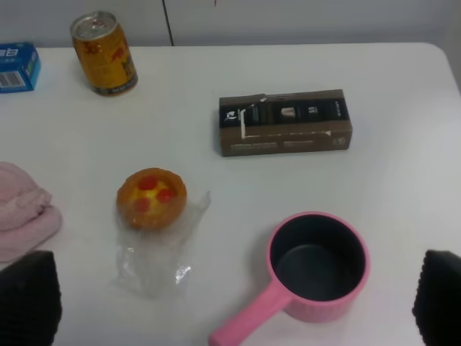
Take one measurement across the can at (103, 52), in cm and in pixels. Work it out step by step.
Real size ≈ 6.2 cm
Edge pixels: (79, 61), (128, 45)
Size in the image = sqrt((128 - 79)^2 + (61 - 45)^2) = 52 px
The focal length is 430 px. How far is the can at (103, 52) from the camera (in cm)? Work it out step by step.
Depth = focal length * real size / size in the image = 430 * 6.2 / 52 = 51.3 cm
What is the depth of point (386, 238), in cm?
40.2
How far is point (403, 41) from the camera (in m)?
0.62
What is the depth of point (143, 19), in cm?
62.3
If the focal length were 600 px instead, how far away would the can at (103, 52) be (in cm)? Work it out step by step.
Depth = focal length * real size / size in the image = 600 * 6.2 / 52 = 71.5 cm
